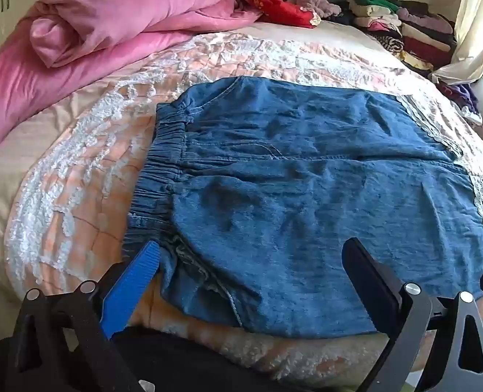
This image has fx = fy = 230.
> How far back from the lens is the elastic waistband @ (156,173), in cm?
Roughly 18.9 centimetres
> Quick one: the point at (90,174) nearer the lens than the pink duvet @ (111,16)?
Yes
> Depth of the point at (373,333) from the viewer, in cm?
Roughly 14.5 centimetres
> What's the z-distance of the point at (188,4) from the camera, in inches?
Roughly 15.2 inches
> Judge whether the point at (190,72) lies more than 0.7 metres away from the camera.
No
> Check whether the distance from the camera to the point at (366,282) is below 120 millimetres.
Yes
